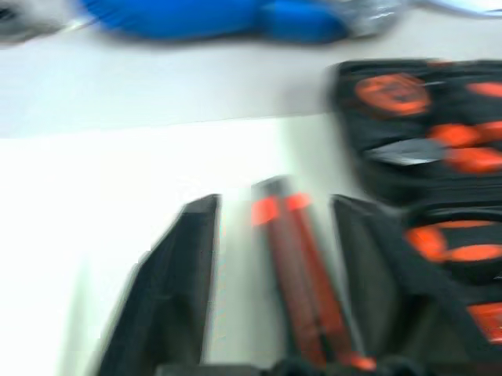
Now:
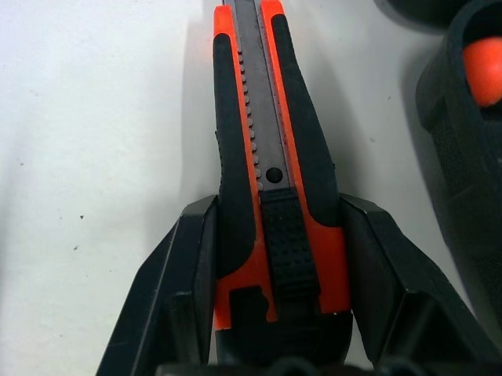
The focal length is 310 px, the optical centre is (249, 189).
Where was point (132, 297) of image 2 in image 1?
on the gripper
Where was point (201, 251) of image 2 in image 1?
on the gripper
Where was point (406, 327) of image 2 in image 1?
on the gripper
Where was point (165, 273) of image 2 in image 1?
on the gripper
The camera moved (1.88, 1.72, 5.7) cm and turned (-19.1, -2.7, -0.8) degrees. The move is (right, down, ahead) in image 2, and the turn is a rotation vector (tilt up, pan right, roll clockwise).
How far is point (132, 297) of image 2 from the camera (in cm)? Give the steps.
Match in image 1: it moves with the camera, so can't triangulate
Depth ≈ 6.1 cm
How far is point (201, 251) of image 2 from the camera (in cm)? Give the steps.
Match in image 1: it moves with the camera, so can't triangulate
Depth ≈ 6.9 cm
